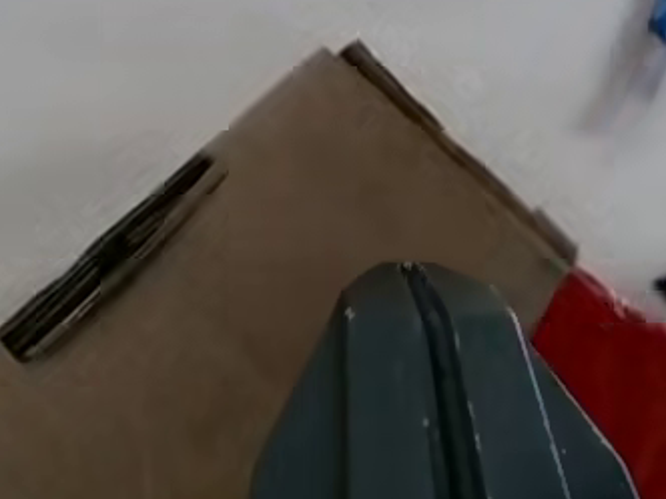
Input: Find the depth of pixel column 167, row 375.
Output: Close to 0.093 m.
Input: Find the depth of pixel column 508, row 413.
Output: Close to 0.065 m.
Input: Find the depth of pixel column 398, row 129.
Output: Close to 0.117 m.
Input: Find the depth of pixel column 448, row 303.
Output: Close to 0.079 m.
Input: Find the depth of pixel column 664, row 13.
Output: Close to 0.229 m.
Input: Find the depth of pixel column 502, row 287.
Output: Close to 0.113 m.
